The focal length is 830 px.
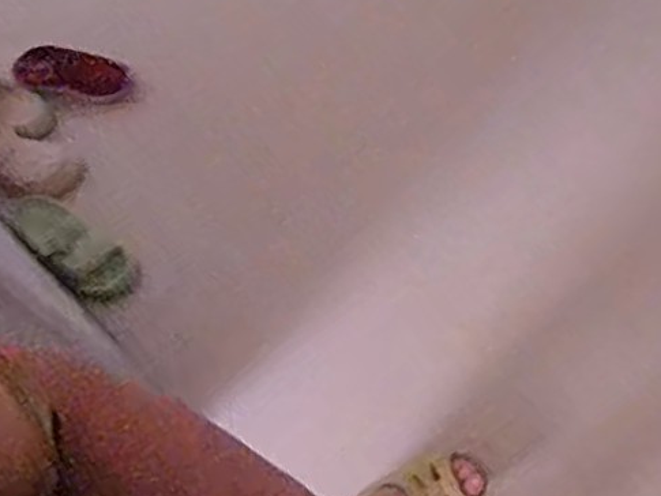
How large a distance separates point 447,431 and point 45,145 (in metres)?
0.910

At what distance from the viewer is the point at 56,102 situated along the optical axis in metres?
1.556

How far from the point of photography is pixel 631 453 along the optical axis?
4.679 feet

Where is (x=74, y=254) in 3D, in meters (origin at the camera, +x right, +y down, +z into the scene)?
(-0.441, 0.009, 1.448)

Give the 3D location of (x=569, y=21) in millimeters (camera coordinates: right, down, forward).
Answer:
(591, -563, 2028)

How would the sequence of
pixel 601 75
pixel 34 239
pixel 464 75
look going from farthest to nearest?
pixel 464 75 → pixel 601 75 → pixel 34 239

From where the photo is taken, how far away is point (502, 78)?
6.897 feet

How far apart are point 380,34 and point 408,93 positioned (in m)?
0.176

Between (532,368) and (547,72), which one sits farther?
(547,72)

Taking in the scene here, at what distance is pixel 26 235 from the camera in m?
1.426

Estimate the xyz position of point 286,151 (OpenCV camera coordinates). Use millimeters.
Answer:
(-113, -251, 2161)

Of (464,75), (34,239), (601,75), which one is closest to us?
(34,239)

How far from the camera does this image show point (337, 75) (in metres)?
2.262

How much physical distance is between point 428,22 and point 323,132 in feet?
1.329

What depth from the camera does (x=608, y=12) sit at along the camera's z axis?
1982mm

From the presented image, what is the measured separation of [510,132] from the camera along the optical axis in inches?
76.07

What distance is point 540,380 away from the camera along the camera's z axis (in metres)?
1.506

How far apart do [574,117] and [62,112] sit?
111.6cm

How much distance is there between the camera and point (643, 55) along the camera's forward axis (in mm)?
1877

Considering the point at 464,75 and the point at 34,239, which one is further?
the point at 464,75

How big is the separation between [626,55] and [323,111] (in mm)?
781

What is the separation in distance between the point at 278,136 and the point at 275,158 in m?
0.068
